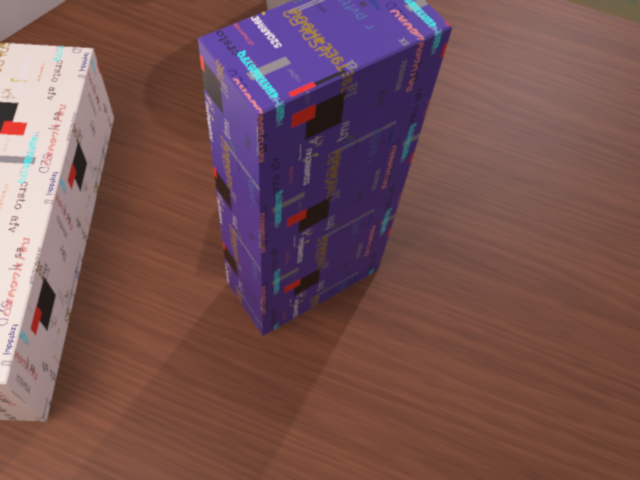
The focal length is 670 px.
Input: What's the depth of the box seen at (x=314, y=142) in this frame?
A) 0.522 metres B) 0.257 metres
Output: B) 0.257 metres
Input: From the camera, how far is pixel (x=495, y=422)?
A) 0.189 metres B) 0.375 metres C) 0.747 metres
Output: B) 0.375 metres
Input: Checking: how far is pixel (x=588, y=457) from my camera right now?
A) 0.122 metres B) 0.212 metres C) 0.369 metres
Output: C) 0.369 metres
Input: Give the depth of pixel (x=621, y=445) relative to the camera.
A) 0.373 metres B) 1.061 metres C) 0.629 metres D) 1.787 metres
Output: A) 0.373 metres
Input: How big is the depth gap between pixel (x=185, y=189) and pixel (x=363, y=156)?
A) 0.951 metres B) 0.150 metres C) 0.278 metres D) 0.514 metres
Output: B) 0.150 metres
